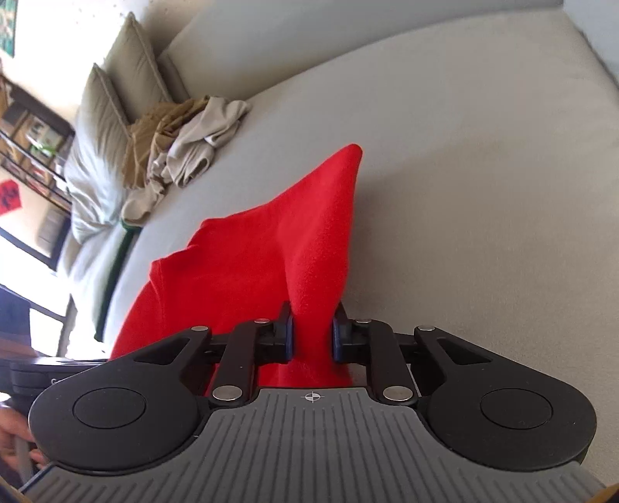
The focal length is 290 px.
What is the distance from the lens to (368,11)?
350mm

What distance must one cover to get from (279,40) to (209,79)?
239 mm

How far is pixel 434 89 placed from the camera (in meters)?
0.245

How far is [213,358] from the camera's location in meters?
0.081

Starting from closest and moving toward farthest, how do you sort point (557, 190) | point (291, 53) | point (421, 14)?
1. point (557, 190)
2. point (421, 14)
3. point (291, 53)

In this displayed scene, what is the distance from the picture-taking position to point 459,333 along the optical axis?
0.138 metres

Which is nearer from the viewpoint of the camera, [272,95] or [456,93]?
[456,93]

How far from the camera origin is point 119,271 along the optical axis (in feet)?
1.709

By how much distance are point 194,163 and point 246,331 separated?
0.461 m

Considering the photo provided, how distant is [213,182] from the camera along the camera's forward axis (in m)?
0.415

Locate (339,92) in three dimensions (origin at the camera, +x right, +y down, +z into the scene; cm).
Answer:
(2.9, -20.0, 33.9)

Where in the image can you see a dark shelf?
(27, 132)

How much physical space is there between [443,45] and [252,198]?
311mm

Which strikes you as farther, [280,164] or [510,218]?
[280,164]

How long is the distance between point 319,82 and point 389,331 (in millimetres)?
409

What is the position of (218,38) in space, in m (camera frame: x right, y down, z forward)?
(-0.228, -0.475, 0.505)

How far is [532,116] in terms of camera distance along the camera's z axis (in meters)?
0.168

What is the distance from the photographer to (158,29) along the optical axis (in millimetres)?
589
